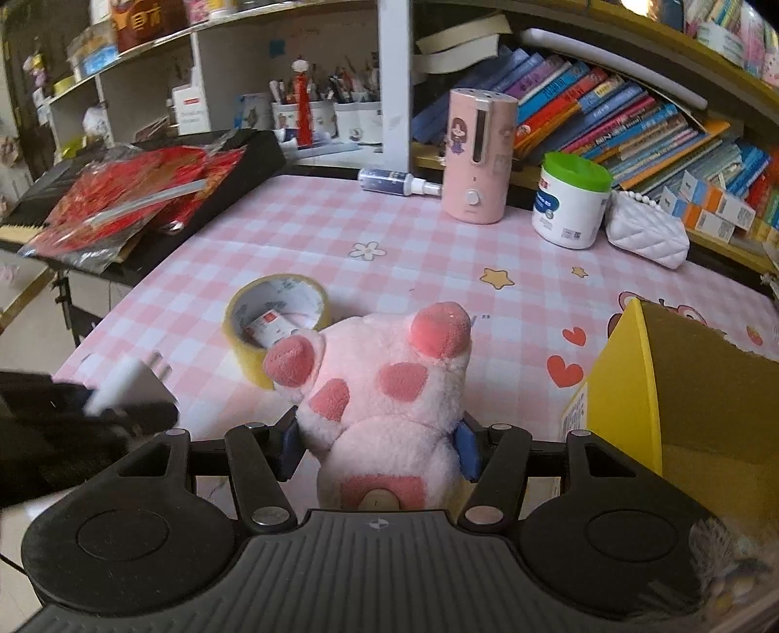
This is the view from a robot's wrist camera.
For the white quilted pouch at pixel (648,236) and the open yellow box at pixel (628,385), which is farther from the camera? -> white quilted pouch
For the spray bottle at pixel (395,181) and the pink humidifier at pixel (480,156), which is farther from the camera? -> spray bottle
For the pink plush paw at pixel (385,390) and the green-lidded white jar at pixel (572,199), which is farther from the camera? -> green-lidded white jar
What's the length of the vector from the pink humidifier at pixel (480,156) to the open yellow box at pixel (628,385)? (Unit: centimetres) -> 32.2
